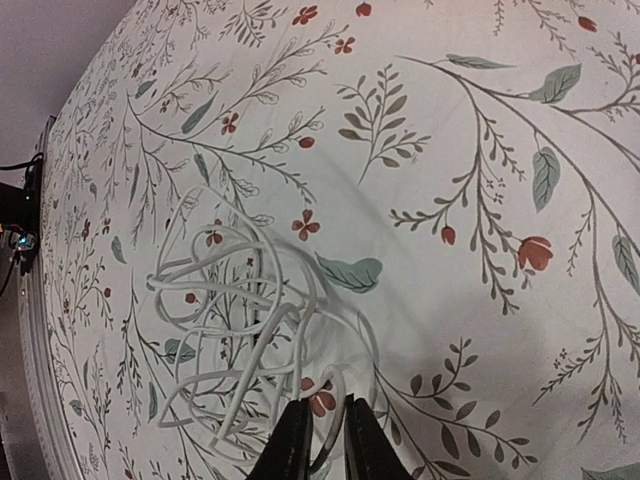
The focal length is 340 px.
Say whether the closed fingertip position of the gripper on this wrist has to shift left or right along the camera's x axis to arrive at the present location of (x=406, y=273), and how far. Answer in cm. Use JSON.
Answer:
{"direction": "right", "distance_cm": 2.8}

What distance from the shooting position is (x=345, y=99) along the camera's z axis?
0.144 meters

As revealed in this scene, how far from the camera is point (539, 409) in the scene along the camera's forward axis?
0.083 metres

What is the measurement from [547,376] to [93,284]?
0.953ft

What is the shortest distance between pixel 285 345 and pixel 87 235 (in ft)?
0.749

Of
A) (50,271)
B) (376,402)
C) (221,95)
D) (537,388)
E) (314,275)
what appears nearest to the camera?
(537,388)

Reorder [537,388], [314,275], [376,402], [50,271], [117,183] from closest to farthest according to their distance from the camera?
[537,388] → [376,402] → [314,275] → [117,183] → [50,271]

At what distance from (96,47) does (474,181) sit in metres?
0.632

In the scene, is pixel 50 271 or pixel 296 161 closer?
pixel 296 161

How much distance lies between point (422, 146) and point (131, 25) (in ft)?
1.447

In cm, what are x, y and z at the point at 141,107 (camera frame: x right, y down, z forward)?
(-15.3, -11.0, 24.7)

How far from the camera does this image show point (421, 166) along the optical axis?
12.1 cm

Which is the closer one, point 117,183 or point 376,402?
point 376,402

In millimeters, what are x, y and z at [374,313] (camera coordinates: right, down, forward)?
(19, 27, 118)

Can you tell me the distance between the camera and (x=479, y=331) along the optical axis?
9.9cm

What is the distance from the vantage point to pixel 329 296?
0.421 ft

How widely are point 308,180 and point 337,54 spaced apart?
68 millimetres

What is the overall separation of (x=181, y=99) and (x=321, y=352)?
194mm

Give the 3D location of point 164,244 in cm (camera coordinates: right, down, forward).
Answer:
(-9.2, 0.4, 18.6)

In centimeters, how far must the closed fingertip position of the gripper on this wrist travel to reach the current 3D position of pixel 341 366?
2.7

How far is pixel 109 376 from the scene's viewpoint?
196 millimetres

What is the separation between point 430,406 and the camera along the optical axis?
101 mm

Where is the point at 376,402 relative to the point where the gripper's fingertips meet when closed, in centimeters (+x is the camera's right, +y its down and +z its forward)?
(1.8, 0.6, 1.7)

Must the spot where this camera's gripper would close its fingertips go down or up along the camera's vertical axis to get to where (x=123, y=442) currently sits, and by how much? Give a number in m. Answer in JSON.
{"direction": "down", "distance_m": 0.089}

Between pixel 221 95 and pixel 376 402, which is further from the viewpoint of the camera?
pixel 221 95

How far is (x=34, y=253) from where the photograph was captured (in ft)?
1.110

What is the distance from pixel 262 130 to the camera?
0.541ft
